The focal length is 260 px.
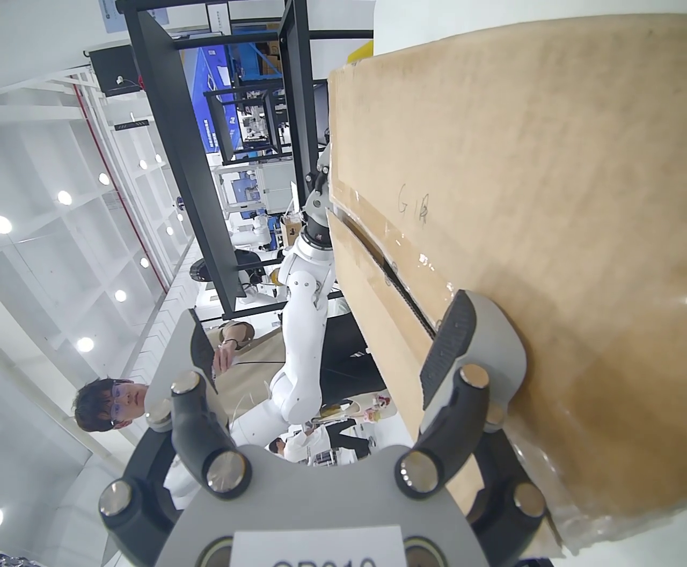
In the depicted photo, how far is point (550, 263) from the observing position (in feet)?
0.228

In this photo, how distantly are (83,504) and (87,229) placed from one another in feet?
12.772

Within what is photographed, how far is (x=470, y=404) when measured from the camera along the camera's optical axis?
6.7 cm

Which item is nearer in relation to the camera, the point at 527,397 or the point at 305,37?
the point at 527,397

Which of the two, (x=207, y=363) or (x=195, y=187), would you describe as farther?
(x=195, y=187)

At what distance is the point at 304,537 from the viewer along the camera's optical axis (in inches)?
1.77

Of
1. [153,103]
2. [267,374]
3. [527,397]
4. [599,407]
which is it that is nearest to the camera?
[599,407]

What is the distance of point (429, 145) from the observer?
11.2cm

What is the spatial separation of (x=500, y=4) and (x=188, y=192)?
66.4 cm

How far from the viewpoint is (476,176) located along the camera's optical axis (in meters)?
0.090

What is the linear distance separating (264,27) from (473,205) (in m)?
3.966

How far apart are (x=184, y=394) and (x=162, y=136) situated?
2.286ft

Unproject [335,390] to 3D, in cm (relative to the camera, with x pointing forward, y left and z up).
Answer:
(90.6, 0.0, -40.8)

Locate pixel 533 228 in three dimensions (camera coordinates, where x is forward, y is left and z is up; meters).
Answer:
(0.073, -0.058, 0.013)

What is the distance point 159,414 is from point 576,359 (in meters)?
0.116

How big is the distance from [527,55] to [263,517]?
127 millimetres

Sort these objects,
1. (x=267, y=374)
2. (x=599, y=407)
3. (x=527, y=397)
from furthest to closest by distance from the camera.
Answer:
1. (x=267, y=374)
2. (x=527, y=397)
3. (x=599, y=407)

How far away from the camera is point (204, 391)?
0.074 metres

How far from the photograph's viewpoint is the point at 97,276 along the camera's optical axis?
3.993 metres

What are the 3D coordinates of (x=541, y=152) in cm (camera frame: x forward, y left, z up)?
(6.6, -5.6, 3.3)

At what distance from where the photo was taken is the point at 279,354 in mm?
964

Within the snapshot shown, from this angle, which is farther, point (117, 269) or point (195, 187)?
point (117, 269)

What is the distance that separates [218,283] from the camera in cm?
75.4
